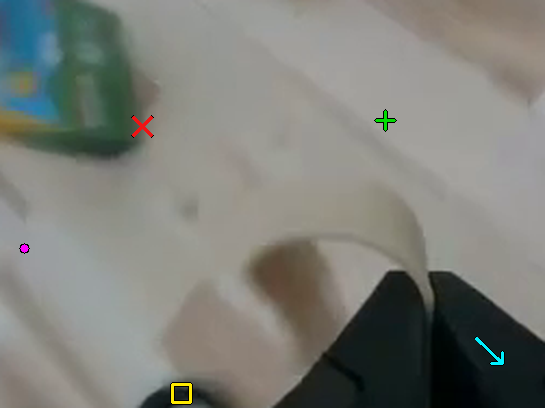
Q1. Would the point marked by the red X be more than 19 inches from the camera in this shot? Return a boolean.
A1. False

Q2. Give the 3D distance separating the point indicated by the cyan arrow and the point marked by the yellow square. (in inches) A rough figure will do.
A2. 10 inches or so.

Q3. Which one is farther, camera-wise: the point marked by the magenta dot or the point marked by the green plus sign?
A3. I'd go with the point marked by the magenta dot.

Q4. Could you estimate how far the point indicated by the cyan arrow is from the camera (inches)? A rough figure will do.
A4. Close to 3 inches.

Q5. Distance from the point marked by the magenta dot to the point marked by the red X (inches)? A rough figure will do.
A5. roughly 4 inches

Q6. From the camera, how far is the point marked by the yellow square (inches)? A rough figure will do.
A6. 12 inches from the camera.

